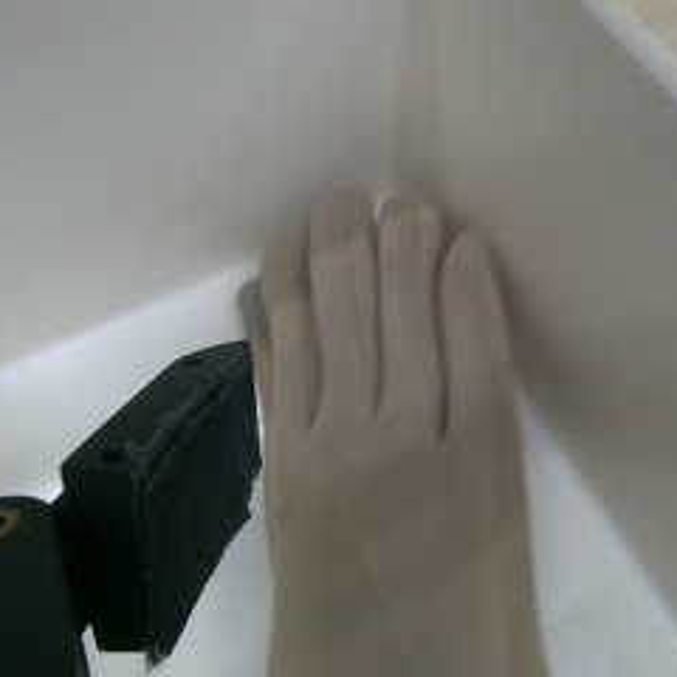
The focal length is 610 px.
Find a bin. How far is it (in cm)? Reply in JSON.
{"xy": [88, 145], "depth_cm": 18.2}
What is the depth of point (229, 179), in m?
0.219
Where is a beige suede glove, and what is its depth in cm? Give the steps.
Position in the image: (382, 356)
Endpoints: (270, 441), (518, 430)
Size in pixels = √((518 - 270)² + (441 - 430)²) = 248 px
Physical size ≈ 8.8 cm
Distance = focal length × physical size / size in pixels = 610 × 8.8 / 248 = 21.6 cm
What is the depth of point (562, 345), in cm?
21.5
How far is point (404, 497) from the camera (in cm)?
20.9
